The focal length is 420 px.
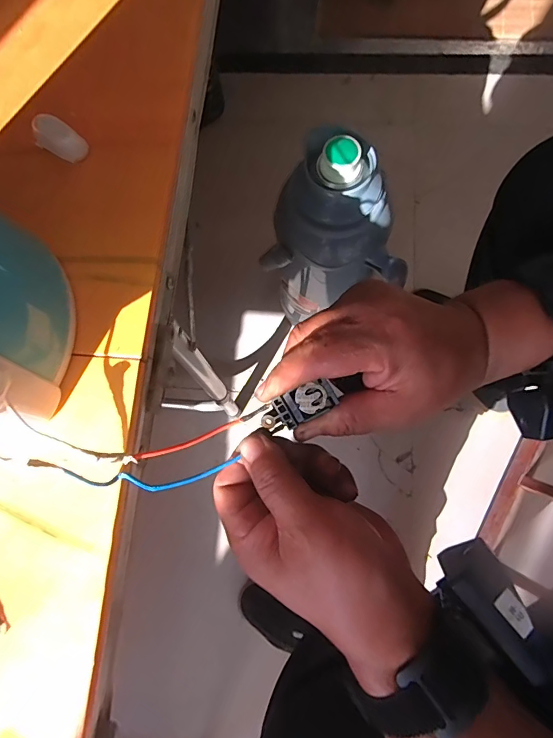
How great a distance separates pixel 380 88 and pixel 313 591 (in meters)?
1.028

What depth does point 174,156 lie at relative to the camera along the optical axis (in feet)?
0.936

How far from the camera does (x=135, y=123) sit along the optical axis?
0.291 m

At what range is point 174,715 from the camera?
27.77 inches

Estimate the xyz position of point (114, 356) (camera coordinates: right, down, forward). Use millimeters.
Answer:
(-96, -7, 249)

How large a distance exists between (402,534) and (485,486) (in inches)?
6.50

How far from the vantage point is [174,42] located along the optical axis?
307 millimetres

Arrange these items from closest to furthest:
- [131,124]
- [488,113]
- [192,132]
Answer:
[131,124], [192,132], [488,113]

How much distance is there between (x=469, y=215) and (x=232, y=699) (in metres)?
1.109

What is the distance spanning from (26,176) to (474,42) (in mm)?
1058

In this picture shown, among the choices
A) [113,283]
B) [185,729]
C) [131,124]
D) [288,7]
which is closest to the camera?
[113,283]

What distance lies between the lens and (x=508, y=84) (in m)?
0.896

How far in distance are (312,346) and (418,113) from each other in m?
0.921

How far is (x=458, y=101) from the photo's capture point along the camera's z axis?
0.902 m

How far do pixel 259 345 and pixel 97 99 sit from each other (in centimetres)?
53.8

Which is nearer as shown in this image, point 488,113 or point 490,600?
point 490,600

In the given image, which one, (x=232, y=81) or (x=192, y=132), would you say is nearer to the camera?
(x=192, y=132)

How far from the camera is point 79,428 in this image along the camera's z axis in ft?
0.776

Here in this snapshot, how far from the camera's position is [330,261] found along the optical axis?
1.786 ft

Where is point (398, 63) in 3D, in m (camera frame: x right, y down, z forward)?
(0.275, -0.685, 0.942)

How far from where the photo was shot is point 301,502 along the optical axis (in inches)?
8.57

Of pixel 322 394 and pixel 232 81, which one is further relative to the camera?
pixel 232 81

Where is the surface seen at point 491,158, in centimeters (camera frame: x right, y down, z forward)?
(46.0, -45.1, 89.7)
